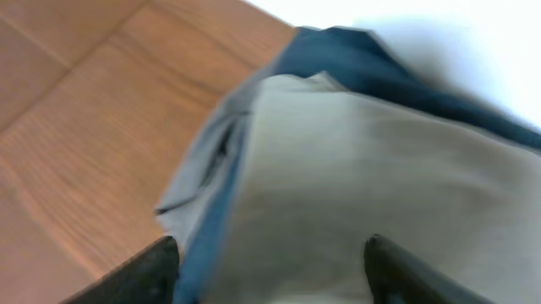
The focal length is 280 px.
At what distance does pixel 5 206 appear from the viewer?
29.3 centimetres

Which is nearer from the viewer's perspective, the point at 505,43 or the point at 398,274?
the point at 398,274

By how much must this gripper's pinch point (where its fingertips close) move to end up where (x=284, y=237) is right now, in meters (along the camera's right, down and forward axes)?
(0.009, 0.019, 0.075)

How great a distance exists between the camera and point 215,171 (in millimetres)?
249

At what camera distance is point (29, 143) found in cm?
31.6

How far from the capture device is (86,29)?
369 mm

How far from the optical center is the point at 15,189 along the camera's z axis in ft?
0.979

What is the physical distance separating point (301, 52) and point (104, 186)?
246 millimetres

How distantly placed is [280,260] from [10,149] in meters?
0.348

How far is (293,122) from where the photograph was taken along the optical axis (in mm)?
196

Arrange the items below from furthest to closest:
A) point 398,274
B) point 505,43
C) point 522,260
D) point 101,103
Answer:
point 101,103 → point 505,43 → point 522,260 → point 398,274

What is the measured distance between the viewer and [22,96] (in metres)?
0.339

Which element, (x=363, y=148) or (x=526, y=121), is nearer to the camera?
(x=363, y=148)

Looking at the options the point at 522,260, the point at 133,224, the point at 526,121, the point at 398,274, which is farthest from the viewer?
the point at 133,224

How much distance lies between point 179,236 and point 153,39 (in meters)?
0.261

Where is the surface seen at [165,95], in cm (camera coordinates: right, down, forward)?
(-12.7, -6.7, 32.5)

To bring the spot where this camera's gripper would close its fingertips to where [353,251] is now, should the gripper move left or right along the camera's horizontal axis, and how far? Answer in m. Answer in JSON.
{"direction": "right", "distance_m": 0.051}

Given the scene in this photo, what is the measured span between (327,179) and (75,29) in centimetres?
40.3

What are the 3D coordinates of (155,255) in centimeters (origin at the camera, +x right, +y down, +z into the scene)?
(-3.3, 2.9, 7.7)

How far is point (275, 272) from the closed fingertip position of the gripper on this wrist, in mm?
86

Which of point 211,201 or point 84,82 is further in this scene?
point 84,82

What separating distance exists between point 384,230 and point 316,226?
0.136 ft

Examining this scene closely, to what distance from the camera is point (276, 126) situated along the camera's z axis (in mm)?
194

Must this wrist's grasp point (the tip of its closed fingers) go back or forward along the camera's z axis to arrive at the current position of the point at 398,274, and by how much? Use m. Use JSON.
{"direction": "back", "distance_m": 0.026}

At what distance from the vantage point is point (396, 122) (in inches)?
7.59

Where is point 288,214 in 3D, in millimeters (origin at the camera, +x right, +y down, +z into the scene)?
(10, 39, 173)

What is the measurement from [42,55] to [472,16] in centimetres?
47.6
